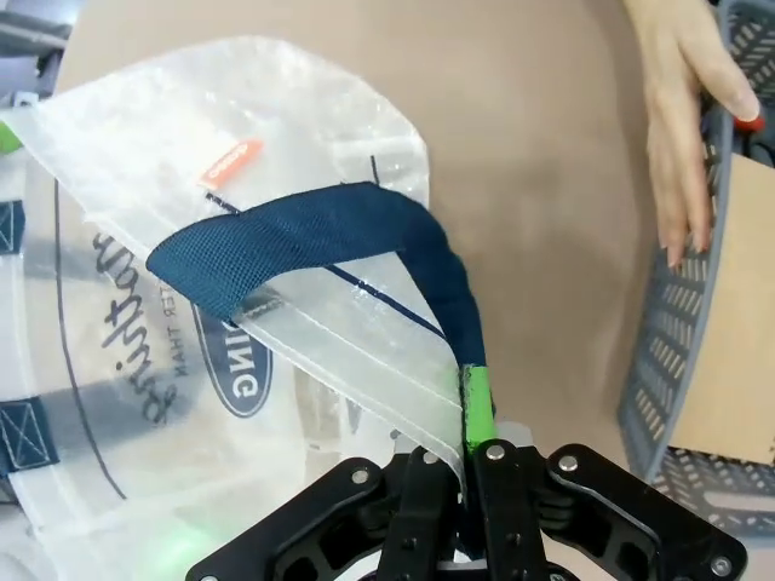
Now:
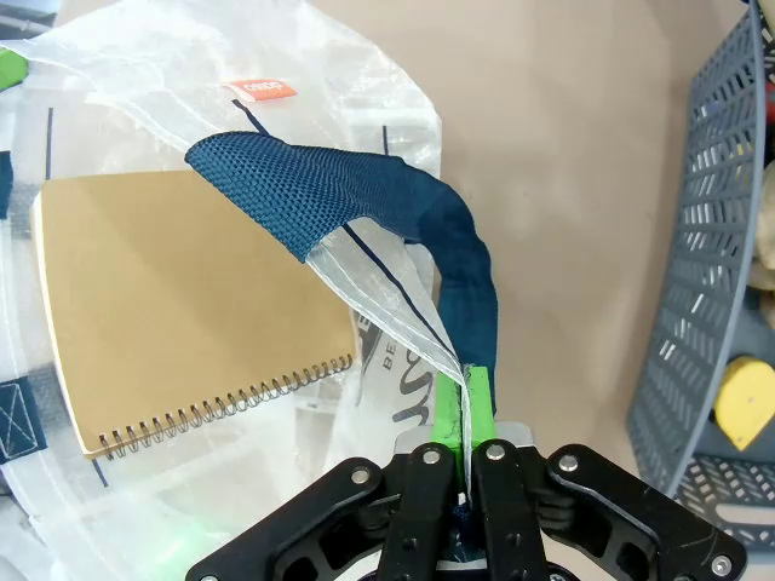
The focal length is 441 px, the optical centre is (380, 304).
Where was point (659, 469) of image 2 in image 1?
[645, 453]
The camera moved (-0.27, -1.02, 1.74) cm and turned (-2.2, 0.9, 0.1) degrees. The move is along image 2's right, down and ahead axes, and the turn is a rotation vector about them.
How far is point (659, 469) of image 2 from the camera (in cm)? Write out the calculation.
Same point in image 1: (645, 453)
Lens distortion: too large to triangulate
Depth ~ 15.4 cm
